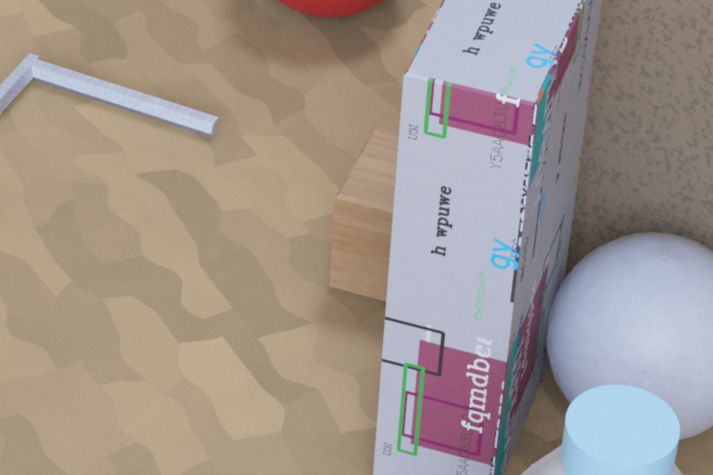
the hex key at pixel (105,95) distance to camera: 97.4cm
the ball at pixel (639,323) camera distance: 81.6cm
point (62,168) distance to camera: 94.9cm
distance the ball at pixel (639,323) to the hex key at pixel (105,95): 25.0cm
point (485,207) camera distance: 75.4cm
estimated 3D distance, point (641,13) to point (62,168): 23.0cm
